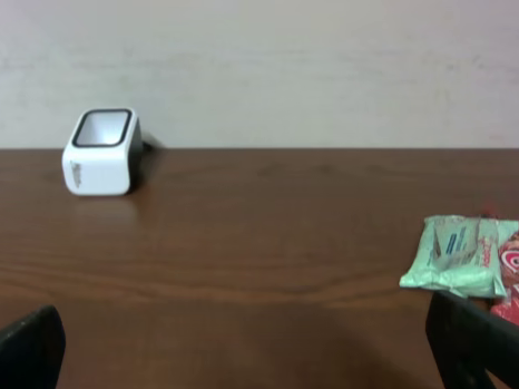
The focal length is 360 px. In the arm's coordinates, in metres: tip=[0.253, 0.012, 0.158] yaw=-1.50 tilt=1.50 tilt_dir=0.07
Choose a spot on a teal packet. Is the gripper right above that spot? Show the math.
Teal packet: at (456, 263)
Spot straight below the gripper: below the image
Gap right in the image ~ 0.190 m
Gap up in the image ~ 0.185 m
Image right, in the arm's axes = (cos(yaw), sin(yaw)) = (cos(-1.50), sin(-1.50)) = (0.071, -0.997)
Image up, in the arm's axes = (-sin(yaw), cos(yaw)) = (0.997, 0.071)
Move = gap right * image right + gap up * image up = 0.190 * (0.071, -0.997) + 0.185 * (0.997, 0.071) = (0.198, -0.176) m
Goal = tip + move = (0.253, 0.012) + (0.198, -0.176) = (0.451, -0.164) m
Distance to move = sqrt(0.198**2 + (-0.176)**2) = 0.265 m
Lined up (within 0.02 m)? 0.265 >= 0.02, so no
